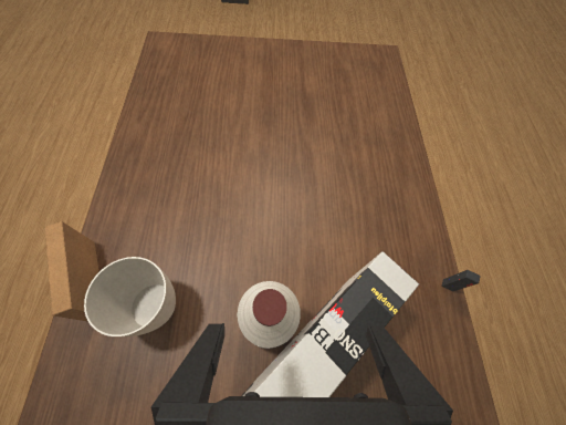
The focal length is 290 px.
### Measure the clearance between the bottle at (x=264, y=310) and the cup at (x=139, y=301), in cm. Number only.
8.0

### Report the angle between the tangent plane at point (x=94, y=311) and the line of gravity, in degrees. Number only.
3

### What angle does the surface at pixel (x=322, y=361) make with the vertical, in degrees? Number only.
90

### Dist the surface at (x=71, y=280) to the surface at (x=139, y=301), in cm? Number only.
8.5

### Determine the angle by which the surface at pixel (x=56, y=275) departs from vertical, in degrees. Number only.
90

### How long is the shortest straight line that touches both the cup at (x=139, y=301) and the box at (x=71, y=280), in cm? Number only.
2.0

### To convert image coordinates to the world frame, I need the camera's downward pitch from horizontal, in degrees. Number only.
64

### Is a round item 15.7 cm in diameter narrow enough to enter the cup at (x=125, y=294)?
no

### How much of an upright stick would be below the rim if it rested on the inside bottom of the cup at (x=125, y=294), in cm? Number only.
8.3

